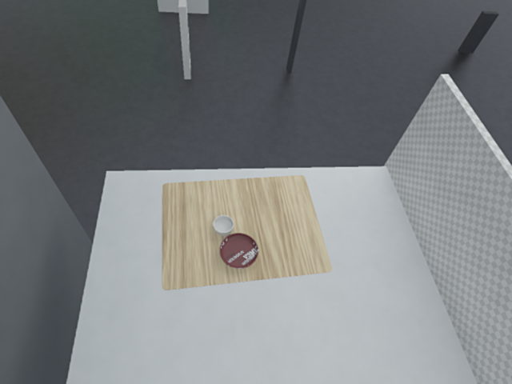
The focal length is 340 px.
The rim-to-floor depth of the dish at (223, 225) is 0.7 inches.
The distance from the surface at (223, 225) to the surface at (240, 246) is 3.1 inches.
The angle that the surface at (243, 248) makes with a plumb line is 90 deg.
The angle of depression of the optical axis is 54 deg.
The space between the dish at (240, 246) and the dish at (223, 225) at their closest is 0.3 inches.
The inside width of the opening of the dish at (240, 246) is 3.9 inches.
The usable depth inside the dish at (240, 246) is 0.5 inches.
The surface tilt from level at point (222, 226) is 0 deg.
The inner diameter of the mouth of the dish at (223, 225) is 2.1 inches.
